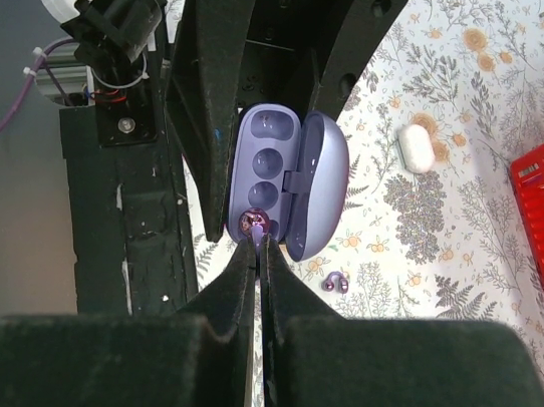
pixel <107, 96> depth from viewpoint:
48 centimeters
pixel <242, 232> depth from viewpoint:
17 centimeters
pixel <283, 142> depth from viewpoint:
17 centimeters
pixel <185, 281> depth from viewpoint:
46 centimeters
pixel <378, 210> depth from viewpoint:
51 centimeters
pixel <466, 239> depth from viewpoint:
53 centimeters
